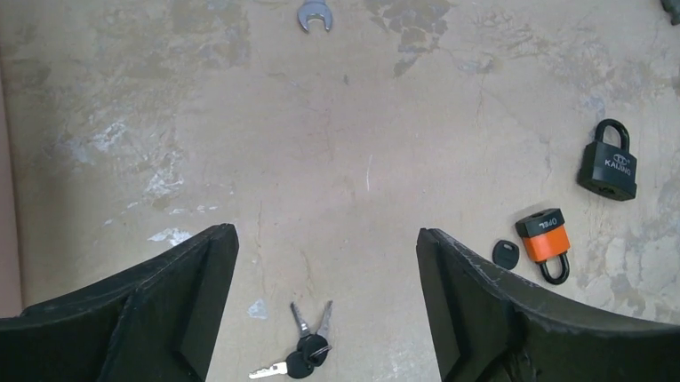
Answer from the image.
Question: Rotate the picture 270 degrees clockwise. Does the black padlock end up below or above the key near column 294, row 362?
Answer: above

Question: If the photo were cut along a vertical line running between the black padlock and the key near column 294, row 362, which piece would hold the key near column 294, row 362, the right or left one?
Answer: left

